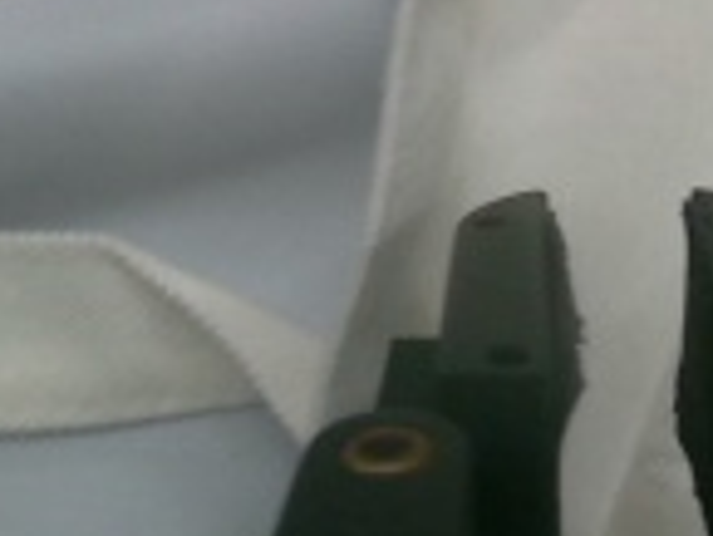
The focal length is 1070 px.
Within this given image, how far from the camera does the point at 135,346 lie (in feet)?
0.466

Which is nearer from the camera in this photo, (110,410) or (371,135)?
(110,410)

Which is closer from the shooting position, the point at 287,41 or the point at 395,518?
the point at 395,518

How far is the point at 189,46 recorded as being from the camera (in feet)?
0.533

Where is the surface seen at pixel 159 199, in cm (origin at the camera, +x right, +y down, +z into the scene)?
(-2.6, -1.0, 15.3)

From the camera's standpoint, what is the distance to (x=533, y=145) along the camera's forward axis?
0.143 meters

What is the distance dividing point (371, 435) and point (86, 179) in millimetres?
89

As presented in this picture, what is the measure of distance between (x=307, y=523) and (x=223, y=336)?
7.2 cm

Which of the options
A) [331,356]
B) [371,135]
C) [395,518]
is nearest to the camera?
[395,518]

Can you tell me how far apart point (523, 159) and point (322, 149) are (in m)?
0.034

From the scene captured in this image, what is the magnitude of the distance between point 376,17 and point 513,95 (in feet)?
0.120

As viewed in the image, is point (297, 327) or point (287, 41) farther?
point (287, 41)

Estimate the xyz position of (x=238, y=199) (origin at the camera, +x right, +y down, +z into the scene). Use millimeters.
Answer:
(-16, -10, 156)

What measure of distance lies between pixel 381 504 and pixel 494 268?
3.0 cm

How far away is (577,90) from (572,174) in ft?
0.041

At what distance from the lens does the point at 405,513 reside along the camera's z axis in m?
0.066

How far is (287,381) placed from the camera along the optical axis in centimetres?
13.6

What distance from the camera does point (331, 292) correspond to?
0.155m

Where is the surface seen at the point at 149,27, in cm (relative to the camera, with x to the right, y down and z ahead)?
(-3.0, -3.6, 16.2)

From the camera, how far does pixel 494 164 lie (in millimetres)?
144

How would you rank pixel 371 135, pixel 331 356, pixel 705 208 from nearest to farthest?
1. pixel 705 208
2. pixel 331 356
3. pixel 371 135

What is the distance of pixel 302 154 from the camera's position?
161mm

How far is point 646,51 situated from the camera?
142 millimetres
